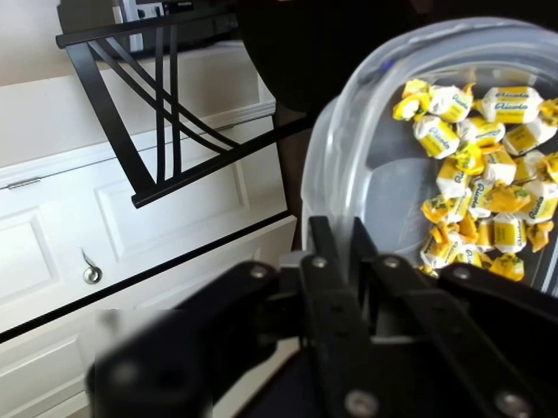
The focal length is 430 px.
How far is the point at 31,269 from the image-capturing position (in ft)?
4.171

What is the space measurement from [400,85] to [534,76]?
5.6cm

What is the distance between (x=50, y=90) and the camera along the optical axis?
1.211 metres

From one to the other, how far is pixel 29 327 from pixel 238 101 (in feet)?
3.549

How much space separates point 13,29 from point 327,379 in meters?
1.464

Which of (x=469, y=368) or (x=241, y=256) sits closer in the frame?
(x=469, y=368)

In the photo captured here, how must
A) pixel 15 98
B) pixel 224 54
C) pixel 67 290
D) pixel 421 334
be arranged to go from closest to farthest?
1. pixel 421 334
2. pixel 15 98
3. pixel 67 290
4. pixel 224 54

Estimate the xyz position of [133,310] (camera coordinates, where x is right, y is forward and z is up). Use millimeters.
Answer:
(-525, 1513, -368)

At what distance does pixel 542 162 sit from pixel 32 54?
1415 millimetres

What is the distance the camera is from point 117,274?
145.7 cm

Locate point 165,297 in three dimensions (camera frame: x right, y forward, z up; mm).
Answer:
(-426, 1585, -334)

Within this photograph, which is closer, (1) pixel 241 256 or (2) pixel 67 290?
(2) pixel 67 290

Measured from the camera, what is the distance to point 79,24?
51.32 inches

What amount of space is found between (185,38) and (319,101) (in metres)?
0.880

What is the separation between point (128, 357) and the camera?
8.8cm

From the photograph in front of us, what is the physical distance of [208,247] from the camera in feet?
5.492

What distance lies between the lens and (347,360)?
8.0 centimetres

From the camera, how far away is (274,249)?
6.206 feet

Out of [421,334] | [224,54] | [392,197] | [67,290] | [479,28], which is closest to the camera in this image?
[421,334]

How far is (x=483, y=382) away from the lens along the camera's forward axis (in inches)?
2.96

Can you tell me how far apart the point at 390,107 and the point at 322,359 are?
132 mm

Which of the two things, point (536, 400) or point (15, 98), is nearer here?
point (536, 400)

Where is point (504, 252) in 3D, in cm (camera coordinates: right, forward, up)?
(10.1, 19.7, -2.0)
